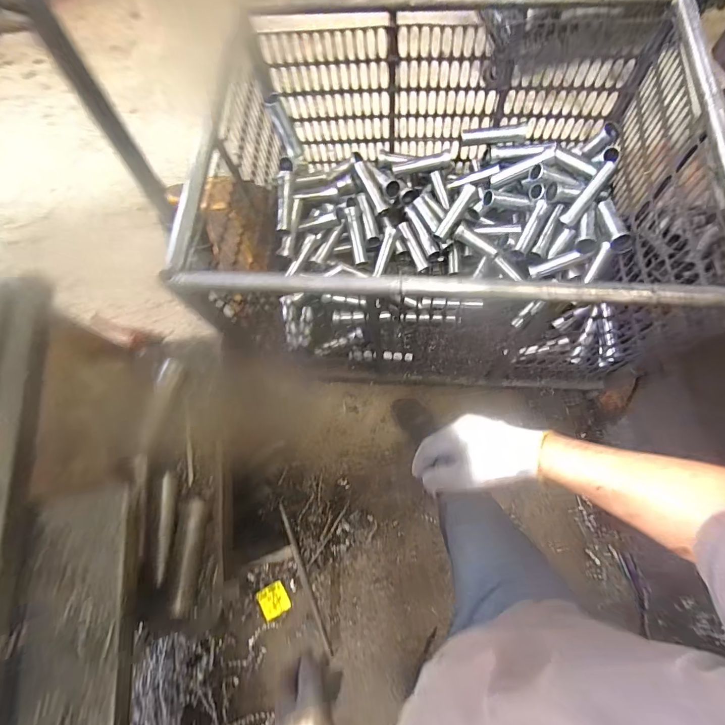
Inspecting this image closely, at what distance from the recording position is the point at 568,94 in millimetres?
1066

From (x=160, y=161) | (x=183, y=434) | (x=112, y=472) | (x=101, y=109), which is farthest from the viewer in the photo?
(x=160, y=161)

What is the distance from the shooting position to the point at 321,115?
3.922 ft

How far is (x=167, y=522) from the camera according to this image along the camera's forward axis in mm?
707

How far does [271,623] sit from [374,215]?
1.262m

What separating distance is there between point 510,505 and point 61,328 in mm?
1186

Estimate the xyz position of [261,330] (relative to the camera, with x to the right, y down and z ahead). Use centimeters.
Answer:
(-30.0, -9.4, 120.6)

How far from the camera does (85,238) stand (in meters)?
1.641

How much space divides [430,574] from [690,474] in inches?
38.03

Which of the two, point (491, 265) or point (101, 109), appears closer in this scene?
point (101, 109)

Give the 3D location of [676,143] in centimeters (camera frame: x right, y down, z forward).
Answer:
(69.1, -48.1, 85.0)

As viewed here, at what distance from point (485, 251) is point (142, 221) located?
1387 millimetres

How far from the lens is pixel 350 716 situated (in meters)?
1.064

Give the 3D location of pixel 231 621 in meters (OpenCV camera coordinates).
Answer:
(-0.364, 0.729, 1.134)

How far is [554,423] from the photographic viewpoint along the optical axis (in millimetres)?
1235

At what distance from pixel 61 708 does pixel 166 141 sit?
6.534 ft

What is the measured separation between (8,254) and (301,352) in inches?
50.32

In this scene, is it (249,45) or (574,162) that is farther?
(574,162)

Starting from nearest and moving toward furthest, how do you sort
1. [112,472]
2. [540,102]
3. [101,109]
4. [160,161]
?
1. [112,472]
2. [101,109]
3. [540,102]
4. [160,161]

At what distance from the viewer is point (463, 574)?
63.6cm

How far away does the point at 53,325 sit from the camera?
0.610 m

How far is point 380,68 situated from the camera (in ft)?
3.479

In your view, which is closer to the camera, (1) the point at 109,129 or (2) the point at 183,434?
(2) the point at 183,434
